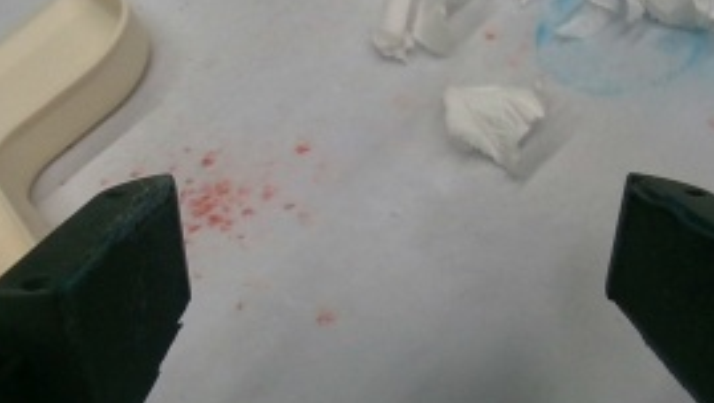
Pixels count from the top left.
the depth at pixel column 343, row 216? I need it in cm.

16.1 cm

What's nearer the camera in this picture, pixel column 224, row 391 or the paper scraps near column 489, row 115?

pixel column 224, row 391

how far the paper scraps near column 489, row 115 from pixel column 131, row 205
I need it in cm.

10.5 cm

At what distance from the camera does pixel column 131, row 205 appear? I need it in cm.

9.3 cm

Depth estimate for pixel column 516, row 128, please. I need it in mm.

159 mm

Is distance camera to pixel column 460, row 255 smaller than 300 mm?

yes

